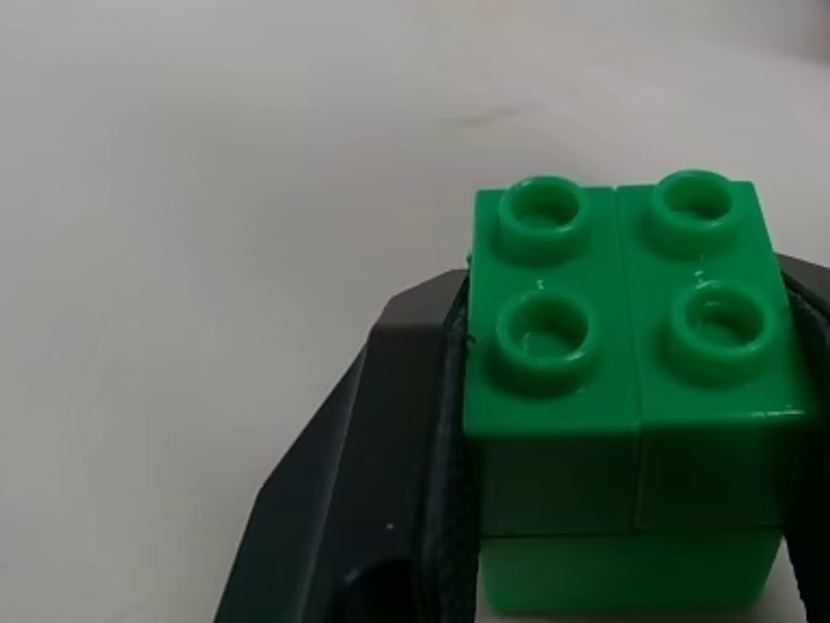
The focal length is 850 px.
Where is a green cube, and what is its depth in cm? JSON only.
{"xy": [550, 406], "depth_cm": 7.3}
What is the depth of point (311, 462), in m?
0.066
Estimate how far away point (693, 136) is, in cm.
15.8
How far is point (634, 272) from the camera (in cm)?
8.4
